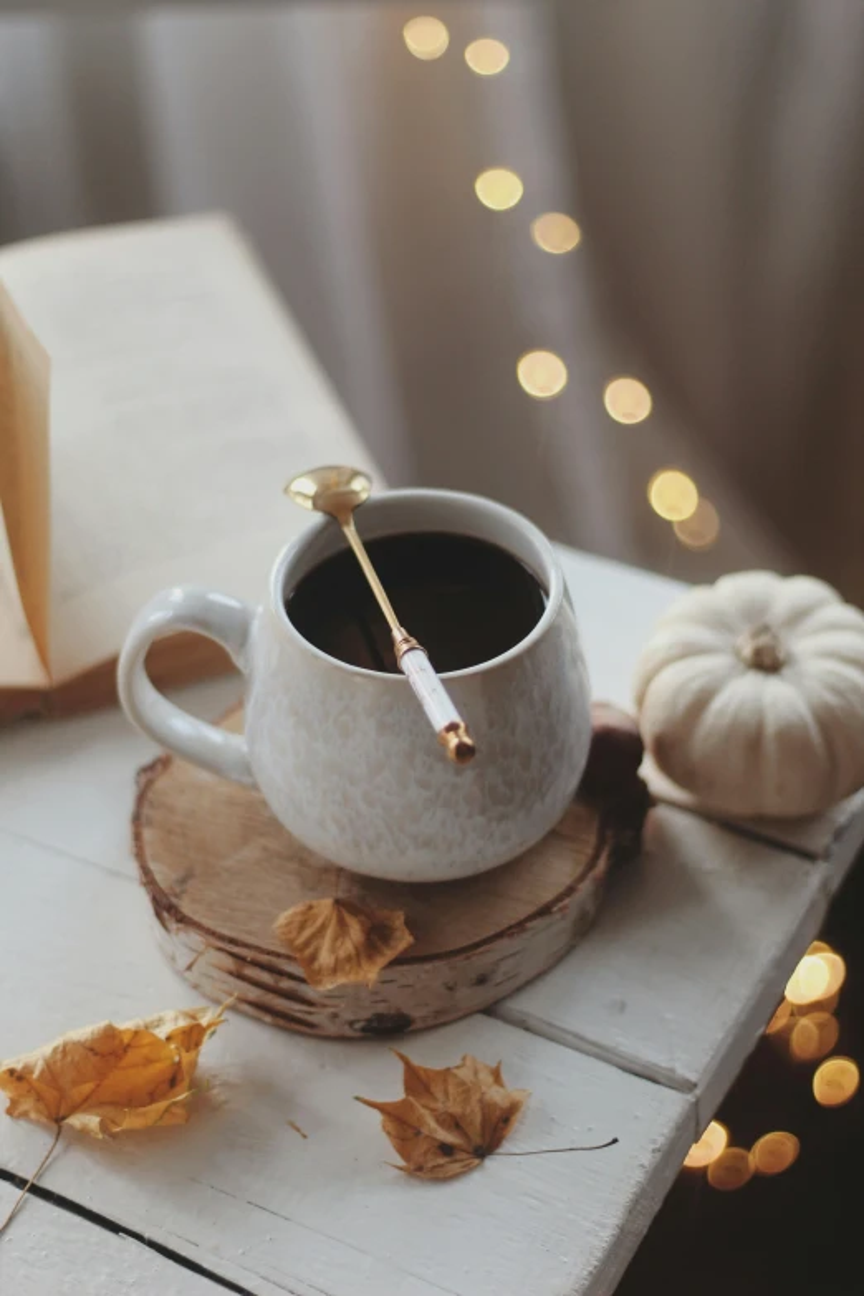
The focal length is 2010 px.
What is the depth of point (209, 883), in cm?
61.2
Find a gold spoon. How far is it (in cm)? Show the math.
Position in the image: (408, 649)
Endpoints: (318, 470), (467, 762)
Size in pixels = √((467 − 318)² + (762 − 470)²) = 328 px
Real size ≈ 9.0 cm
Distance = focal length × real size ÷ size in pixels = 2010 × 9.0 ÷ 328 = 55.2 cm
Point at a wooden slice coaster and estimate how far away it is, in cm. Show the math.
Position in the image: (273, 871)
Endpoints: (141, 878), (578, 937)
Size in pixels = √((578 − 141)² + (937 − 878)²) = 441 px
Real size ≈ 13.3 cm
Distance = focal length × real size ÷ size in pixels = 2010 × 13.3 ÷ 441 = 60.6 cm
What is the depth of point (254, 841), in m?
0.627
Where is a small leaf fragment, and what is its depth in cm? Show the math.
Position in the image: (449, 1116)
Endpoints: (388, 1137), (527, 1089)
Size in pixels = √((527 − 388)² + (1137 − 1089)²) = 147 px
Real size ≈ 4.2 cm
Distance = focal length × real size ÷ size in pixels = 2010 × 4.2 ÷ 147 = 57.4 cm
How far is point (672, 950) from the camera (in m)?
0.618
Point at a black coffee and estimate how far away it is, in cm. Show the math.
Position in the image: (424, 601)
Endpoints: (285, 608), (543, 595)
Size in pixels = √((543 − 285)² + (608 − 595)²) = 258 px
Real size ≈ 7.8 cm
Distance = focal length × real size ÷ size in pixels = 2010 × 7.8 ÷ 258 = 60.8 cm
